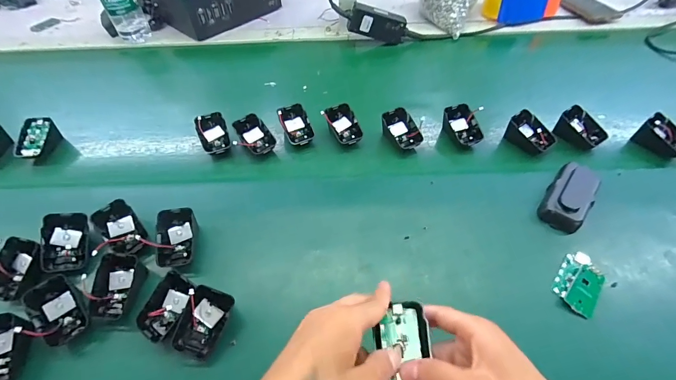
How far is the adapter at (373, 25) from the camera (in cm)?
70.0
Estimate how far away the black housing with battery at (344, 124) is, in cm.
54.4
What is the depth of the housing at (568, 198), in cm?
44.8
